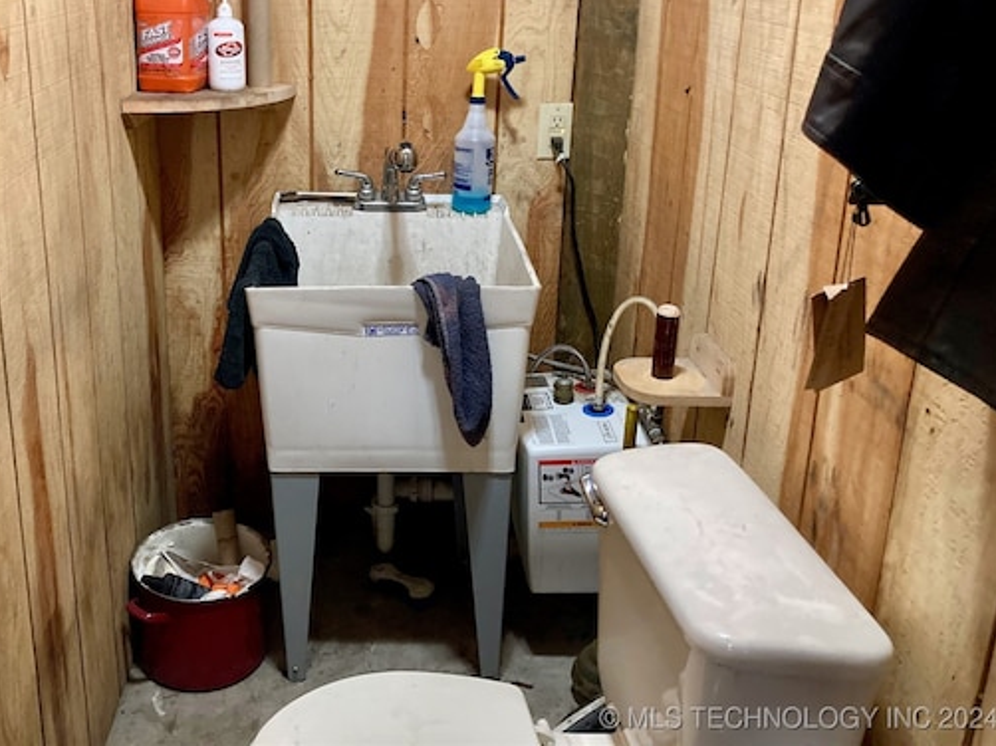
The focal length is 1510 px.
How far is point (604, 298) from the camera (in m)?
2.945
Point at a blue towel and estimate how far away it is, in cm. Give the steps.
Location: (461, 348)
Edge pixels: (445, 274), (479, 443)
Size in the image = √((479 - 445)² + (443 - 274)²) = 172 px
Actual size ≈ 27.2 cm
Depth = focal length × actual size / size in the image = 1510 × 27.2 / 172 = 238.8 cm
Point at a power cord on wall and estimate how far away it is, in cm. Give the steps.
Location: (574, 241)
Edge pixels: (558, 135), (598, 358)
Size in the image = √((598 - 558)² + (358 - 135)²) = 227 px
Actual size ≈ 42.7 cm
Depth = focal length × actual size / size in the image = 1510 × 42.7 / 227 = 284.0 cm
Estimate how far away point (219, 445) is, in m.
3.029
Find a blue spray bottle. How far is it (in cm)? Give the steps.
Location: (479, 135)
Edge pixels: (465, 213), (495, 48)
Size in the image = √((495 - 465)² + (213 - 48)²) = 168 px
Actual size ≈ 30.8 cm
Depth = focal length × actual size / size in the image = 1510 × 30.8 / 168 = 276.8 cm
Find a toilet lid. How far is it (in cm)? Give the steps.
Location: (735, 566)
Edge pixels: (608, 455), (877, 673)
Size in the image = √((877 - 608)² + (673 - 455)²) = 346 px
Actual size ≈ 42.5 cm
Depth = focal length × actual size / size in the image = 1510 × 42.5 / 346 = 185.5 cm
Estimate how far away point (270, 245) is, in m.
2.582
